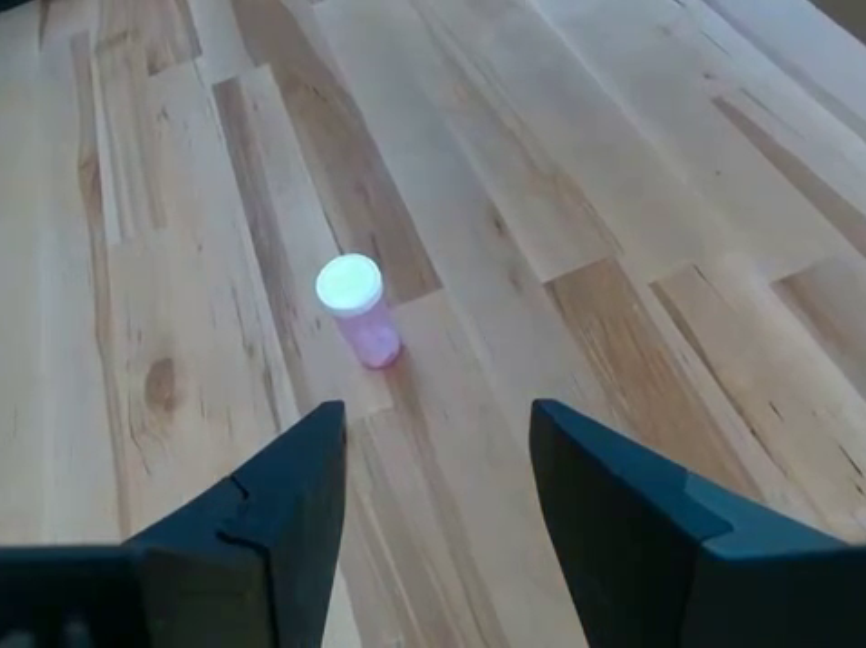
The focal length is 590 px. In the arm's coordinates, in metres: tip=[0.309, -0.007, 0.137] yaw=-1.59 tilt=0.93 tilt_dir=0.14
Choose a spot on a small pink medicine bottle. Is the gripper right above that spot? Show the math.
Small pink medicine bottle: at (350, 283)
Where the gripper would land: (495, 563)
Error right in the picture ≈ -0.045 m
Error up in the picture ≈ 0.096 m
Picture right, in the arm's axes = (cos(yaw), sin(yaw)) = (cos(-1.59), sin(-1.59)) = (-0.019, -1.000)
Picture up, in the arm's axes = (-sin(yaw), cos(yaw)) = (1.000, -0.019)
Move = error right · picture right + error up · picture up = -0.045 · (-0.019, -1.000) + 0.096 · (1.000, -0.019) = (0.097, 0.043) m
Target = tip + move = (0.309, -0.007) + (0.097, 0.043) = (0.406, 0.036) m
Distance to move = √(0.097² + 0.043²) = 0.106 m
Lined up (within 0.02 m)? 0.106 ≥ 0.02, so no
